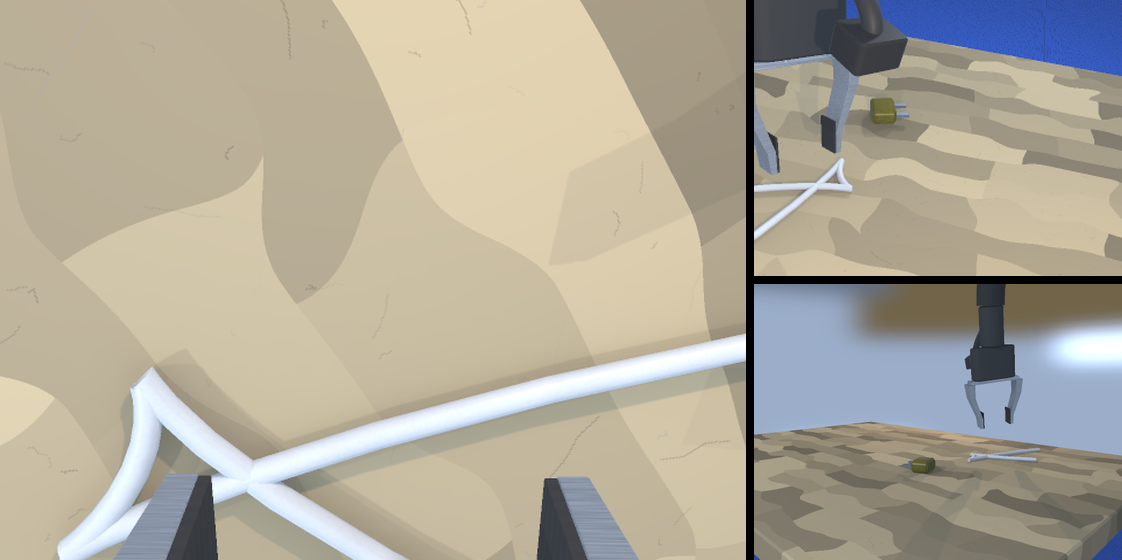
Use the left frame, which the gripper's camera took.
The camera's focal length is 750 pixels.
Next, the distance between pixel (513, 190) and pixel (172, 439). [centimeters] 9.9 centimeters or so.
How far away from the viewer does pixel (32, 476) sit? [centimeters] It's about 17.6 centimeters away.
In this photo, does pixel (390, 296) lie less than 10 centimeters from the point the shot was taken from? No.
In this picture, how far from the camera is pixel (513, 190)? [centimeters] It's about 17.5 centimeters away.
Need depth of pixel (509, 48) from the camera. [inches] Roughly 6.6 inches from the viewpoint.
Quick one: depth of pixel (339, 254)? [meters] About 0.173 meters.
